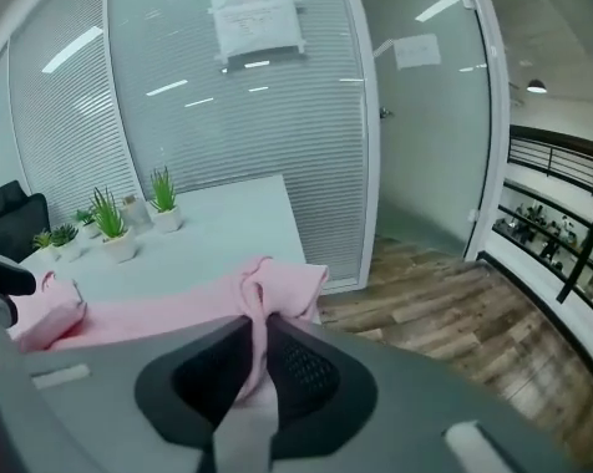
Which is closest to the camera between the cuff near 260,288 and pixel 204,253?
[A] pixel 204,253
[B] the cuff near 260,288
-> [B] the cuff near 260,288
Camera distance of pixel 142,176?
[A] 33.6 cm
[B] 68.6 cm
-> [B] 68.6 cm
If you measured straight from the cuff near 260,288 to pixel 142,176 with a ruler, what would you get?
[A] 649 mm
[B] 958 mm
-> [B] 958 mm
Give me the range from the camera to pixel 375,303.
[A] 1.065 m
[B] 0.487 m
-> [A] 1.065 m
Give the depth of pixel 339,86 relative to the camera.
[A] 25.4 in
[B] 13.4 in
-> [A] 25.4 in
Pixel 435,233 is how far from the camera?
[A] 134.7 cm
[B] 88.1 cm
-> [A] 134.7 cm
